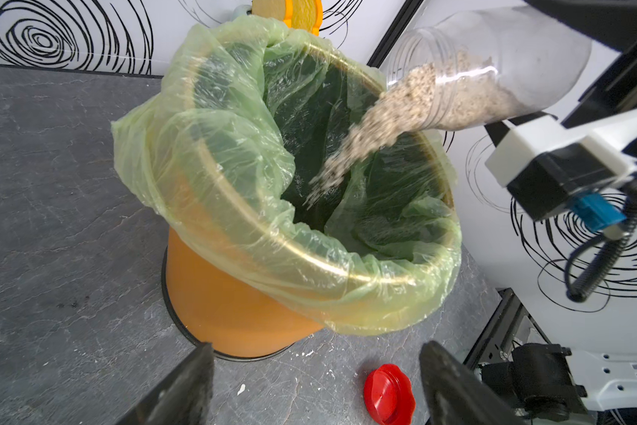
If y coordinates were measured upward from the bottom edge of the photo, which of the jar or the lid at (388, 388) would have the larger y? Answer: The jar
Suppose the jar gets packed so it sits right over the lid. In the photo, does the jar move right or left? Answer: Left
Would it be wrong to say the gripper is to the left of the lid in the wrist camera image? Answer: No
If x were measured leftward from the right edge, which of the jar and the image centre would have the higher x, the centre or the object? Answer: The centre
